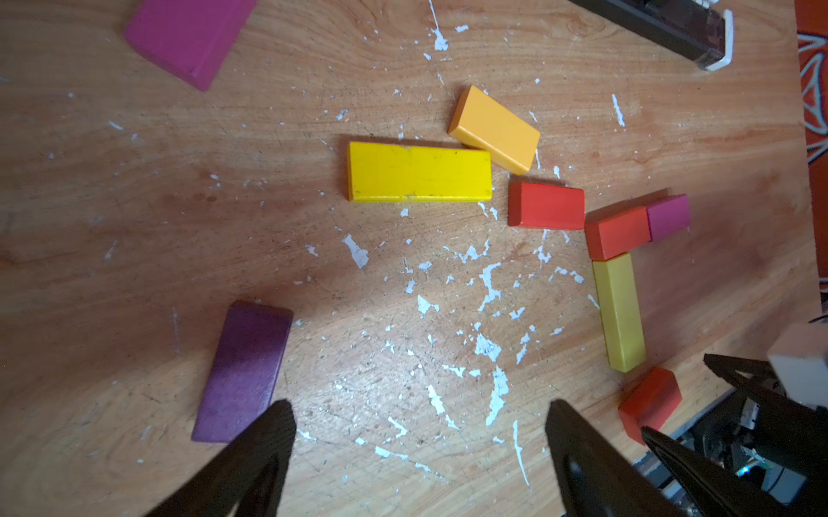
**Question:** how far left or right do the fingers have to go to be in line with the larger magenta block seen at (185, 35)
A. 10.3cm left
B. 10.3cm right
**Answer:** A

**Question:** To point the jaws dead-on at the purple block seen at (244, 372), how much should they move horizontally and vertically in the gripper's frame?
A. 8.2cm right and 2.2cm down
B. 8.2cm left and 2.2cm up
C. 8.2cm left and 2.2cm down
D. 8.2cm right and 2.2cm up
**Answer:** C

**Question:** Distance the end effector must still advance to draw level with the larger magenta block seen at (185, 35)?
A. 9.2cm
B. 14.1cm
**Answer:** A

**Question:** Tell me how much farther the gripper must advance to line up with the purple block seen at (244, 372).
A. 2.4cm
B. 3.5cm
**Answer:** B

